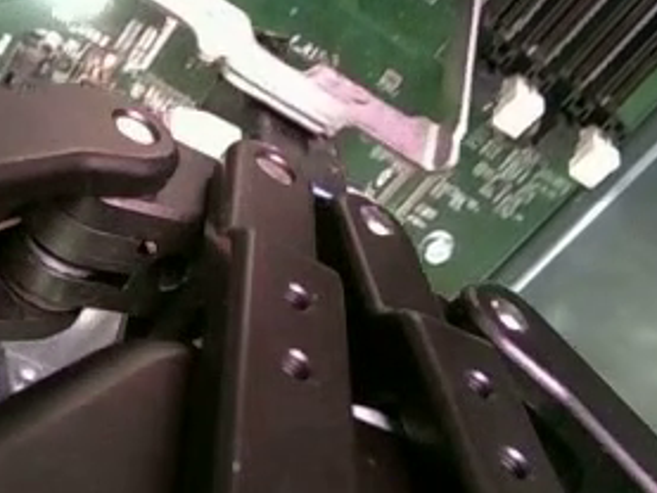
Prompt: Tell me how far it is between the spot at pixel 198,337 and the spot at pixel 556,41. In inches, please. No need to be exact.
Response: 5

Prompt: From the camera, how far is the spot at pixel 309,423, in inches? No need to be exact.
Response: 3

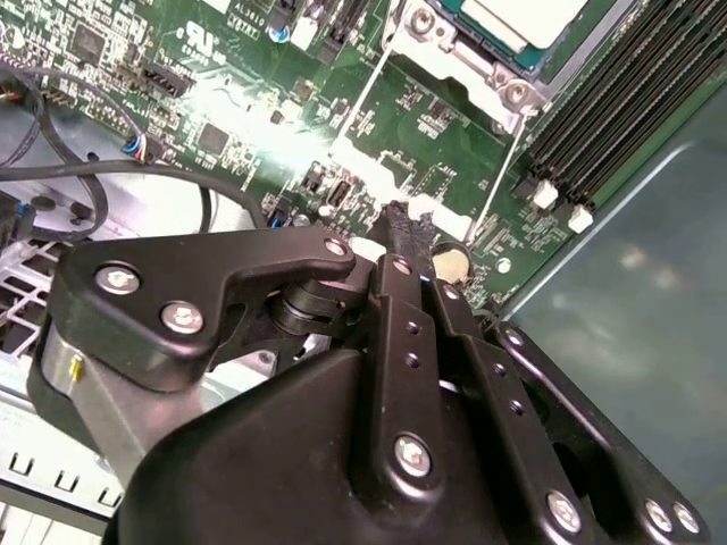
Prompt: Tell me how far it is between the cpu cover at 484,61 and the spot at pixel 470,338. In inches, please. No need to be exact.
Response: 5

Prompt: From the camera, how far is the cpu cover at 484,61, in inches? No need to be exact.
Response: 7

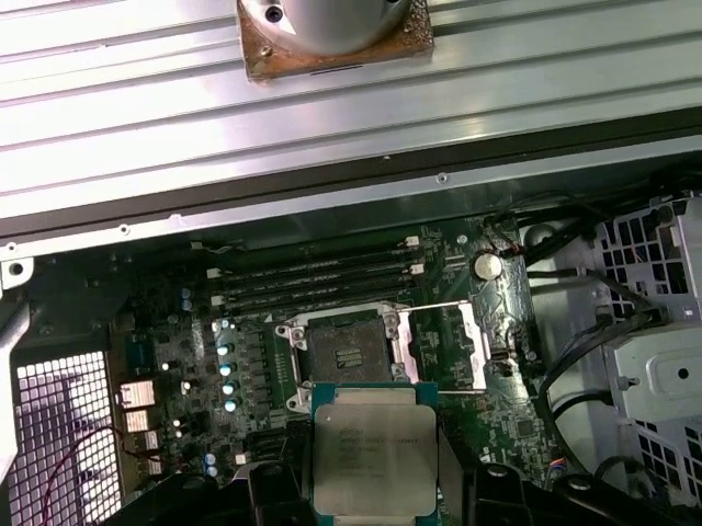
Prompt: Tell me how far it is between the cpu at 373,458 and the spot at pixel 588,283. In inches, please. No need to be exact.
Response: 11

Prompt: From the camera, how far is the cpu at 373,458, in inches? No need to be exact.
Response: 6

